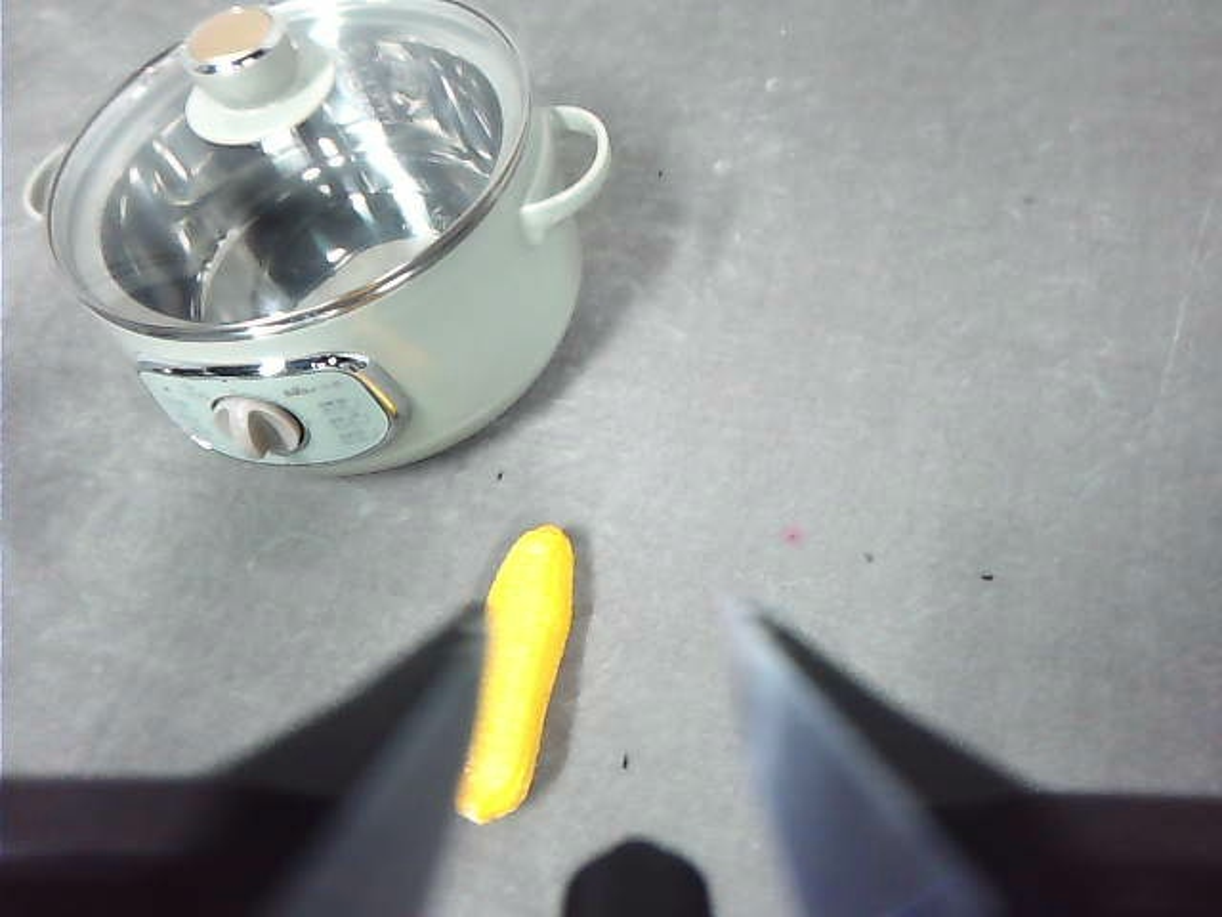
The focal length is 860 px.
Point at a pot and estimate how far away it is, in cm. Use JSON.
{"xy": [438, 362], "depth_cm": 39.9}
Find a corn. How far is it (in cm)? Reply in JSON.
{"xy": [518, 661], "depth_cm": 37.5}
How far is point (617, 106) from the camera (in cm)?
60.2
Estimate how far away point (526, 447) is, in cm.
47.3
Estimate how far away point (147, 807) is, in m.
0.056
